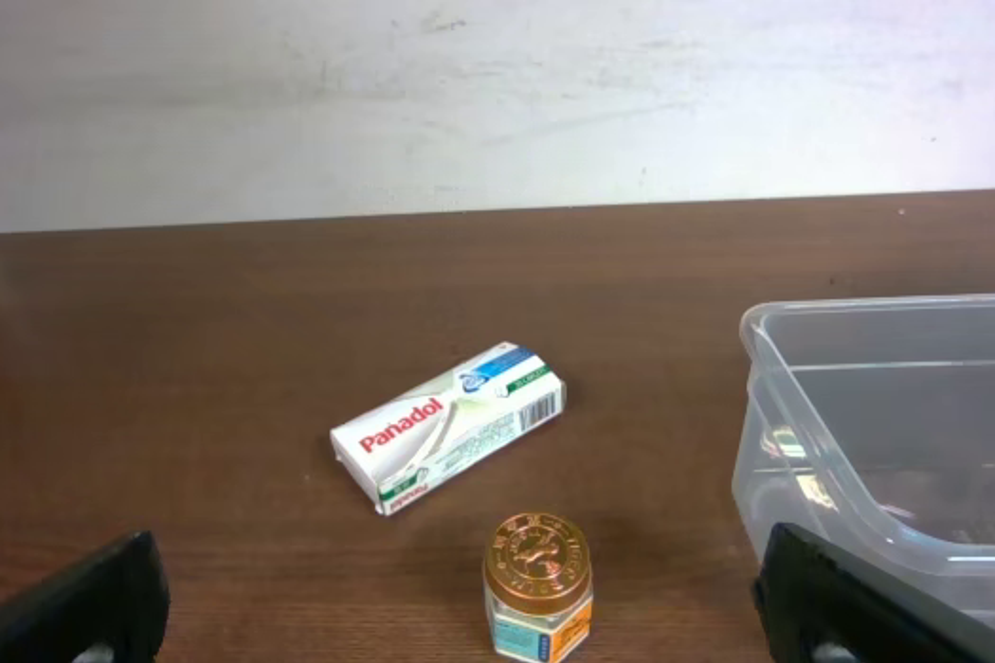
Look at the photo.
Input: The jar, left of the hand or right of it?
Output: Should be right.
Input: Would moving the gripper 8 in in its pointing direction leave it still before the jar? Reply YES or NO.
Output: NO
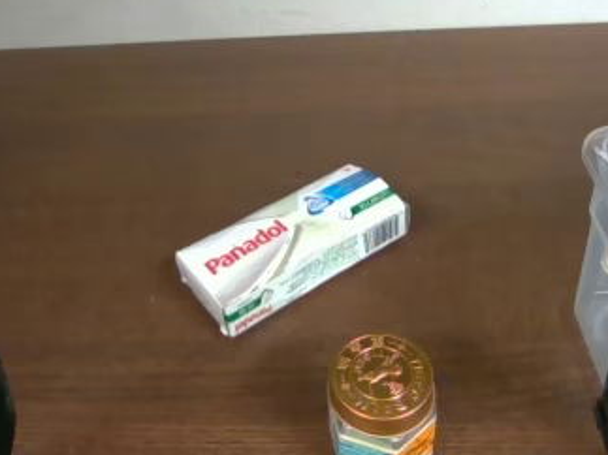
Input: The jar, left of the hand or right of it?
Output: Should be right.
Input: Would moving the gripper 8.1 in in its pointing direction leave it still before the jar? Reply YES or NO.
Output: NO
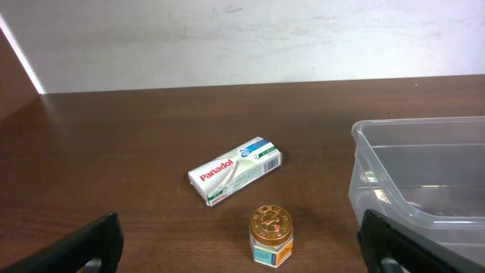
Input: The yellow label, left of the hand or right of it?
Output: Should be right.
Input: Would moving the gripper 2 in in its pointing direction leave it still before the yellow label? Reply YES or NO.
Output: YES
